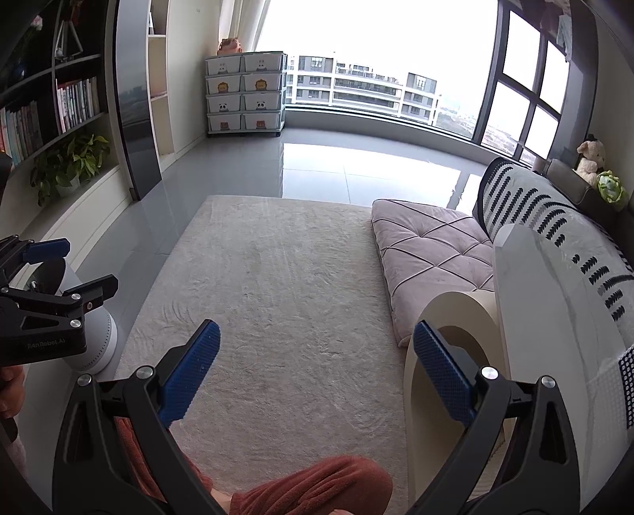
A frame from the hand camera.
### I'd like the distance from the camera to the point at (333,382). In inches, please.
Looks like 21.2 in.

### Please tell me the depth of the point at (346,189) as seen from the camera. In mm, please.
Roughly 1259 mm from the viewpoint.

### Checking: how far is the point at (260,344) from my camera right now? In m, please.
That's 0.600 m.

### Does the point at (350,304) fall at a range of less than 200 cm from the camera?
Yes

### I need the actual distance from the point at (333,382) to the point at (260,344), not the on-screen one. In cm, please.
That's roughly 21.4 cm.

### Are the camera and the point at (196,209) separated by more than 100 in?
No

